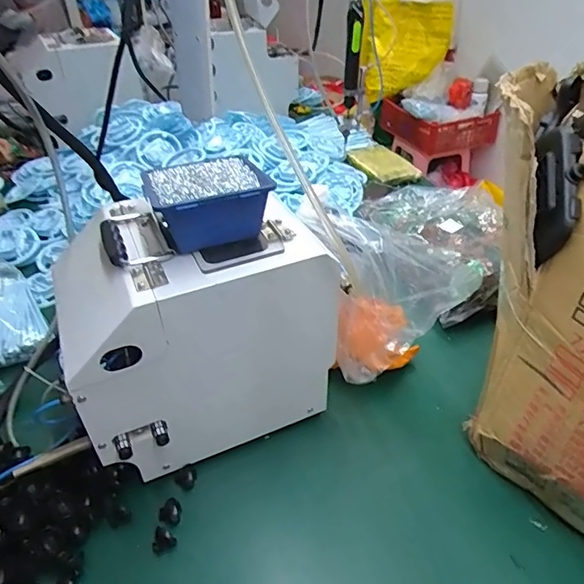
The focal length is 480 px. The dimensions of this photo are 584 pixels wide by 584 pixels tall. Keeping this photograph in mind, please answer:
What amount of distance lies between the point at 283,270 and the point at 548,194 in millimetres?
257

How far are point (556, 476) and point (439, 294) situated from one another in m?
0.246

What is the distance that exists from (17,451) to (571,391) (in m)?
0.660

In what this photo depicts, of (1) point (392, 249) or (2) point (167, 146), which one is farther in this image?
(2) point (167, 146)

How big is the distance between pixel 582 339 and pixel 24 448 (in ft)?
2.193

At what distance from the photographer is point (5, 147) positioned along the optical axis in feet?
4.442

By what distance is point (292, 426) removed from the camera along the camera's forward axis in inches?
26.72

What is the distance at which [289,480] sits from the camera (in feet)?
2.075

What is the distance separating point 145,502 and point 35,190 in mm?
1029

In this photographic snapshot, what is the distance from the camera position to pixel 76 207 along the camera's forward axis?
45.10 inches

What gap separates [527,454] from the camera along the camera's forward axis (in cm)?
52.6

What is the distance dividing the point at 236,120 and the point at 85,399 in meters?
1.084

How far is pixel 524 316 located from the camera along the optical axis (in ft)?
1.638

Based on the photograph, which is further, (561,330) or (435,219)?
(435,219)

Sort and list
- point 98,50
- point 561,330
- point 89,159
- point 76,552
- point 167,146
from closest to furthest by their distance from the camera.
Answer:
1. point 561,330
2. point 76,552
3. point 89,159
4. point 167,146
5. point 98,50

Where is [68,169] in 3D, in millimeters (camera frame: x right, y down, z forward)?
(-597, -328, 1288)

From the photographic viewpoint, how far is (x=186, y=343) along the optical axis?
49.9 cm

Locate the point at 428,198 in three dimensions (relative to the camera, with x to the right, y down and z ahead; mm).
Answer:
(299, -205, 1059)

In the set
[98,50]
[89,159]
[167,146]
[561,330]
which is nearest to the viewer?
[561,330]

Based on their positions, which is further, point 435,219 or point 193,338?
point 435,219

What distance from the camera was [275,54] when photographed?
1747 mm

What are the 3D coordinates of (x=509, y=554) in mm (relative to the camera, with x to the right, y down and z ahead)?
(239, 290, 532)

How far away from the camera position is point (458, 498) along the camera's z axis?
1.941ft
